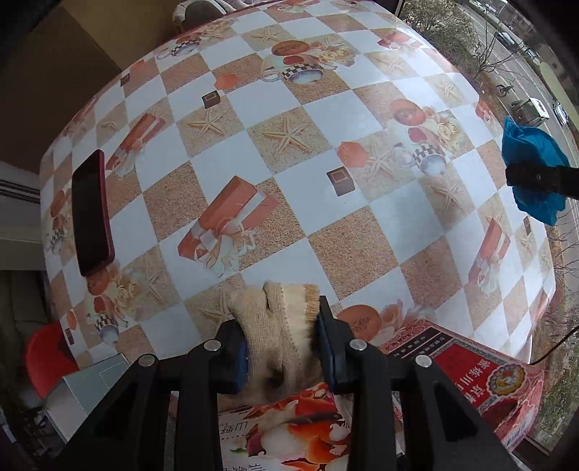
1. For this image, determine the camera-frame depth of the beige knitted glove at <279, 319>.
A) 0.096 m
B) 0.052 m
A
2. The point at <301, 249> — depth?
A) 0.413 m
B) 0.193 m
B
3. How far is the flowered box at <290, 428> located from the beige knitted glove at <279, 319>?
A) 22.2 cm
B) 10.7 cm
B
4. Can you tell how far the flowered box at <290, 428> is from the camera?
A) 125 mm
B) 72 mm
A
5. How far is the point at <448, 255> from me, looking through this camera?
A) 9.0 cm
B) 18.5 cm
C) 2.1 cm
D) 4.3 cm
B
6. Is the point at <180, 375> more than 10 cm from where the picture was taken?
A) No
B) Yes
A
